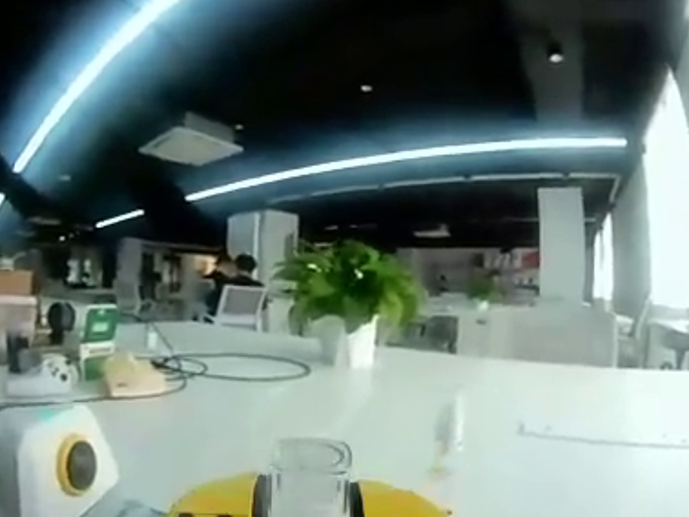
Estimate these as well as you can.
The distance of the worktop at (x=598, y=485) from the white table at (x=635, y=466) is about 0.08 metres.
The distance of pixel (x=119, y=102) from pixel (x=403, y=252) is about 3.97 metres.
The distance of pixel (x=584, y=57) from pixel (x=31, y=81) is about 4.42 metres.
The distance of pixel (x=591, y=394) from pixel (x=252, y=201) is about 5.26 metres.
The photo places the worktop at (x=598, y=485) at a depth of 0.29 metres.
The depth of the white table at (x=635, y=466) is 0.32 metres.
